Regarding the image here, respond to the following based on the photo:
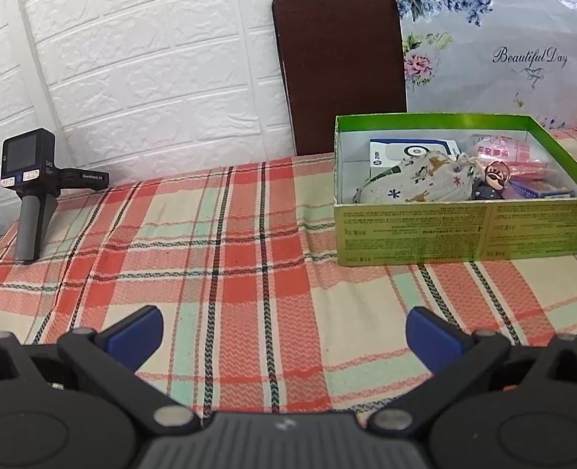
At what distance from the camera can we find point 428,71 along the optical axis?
1.543 feet

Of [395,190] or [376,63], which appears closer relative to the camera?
[395,190]

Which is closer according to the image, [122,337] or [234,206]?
[122,337]

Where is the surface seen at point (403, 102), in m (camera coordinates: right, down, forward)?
(0.167, -0.190, 0.499)

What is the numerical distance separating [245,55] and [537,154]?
0.397 meters

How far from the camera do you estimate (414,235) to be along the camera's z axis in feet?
0.999

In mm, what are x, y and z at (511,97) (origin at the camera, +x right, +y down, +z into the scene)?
(362, -218, 496)

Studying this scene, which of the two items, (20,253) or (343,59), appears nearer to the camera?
(20,253)

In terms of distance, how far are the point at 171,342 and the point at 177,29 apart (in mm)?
401

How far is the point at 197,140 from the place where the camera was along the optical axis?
0.540 meters

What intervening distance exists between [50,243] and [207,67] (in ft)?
1.081

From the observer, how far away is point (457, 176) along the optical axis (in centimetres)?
31.6

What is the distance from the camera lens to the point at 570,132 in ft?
1.609

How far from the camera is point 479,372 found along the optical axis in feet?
0.237

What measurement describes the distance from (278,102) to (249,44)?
0.315 ft

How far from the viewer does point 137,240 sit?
1.352 feet

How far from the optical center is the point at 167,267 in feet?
1.221

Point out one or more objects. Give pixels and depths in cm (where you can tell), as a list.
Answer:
- grip [30, 185]: 40.9 cm
- cartoon-face keychain [494, 175]: 34.9 cm
- small blue box [544, 190]: 32.3 cm
- printed drawstring pouch [417, 182]: 33.0 cm
- pink packet [504, 147]: 36.7 cm
- white-and-blue carton [412, 150]
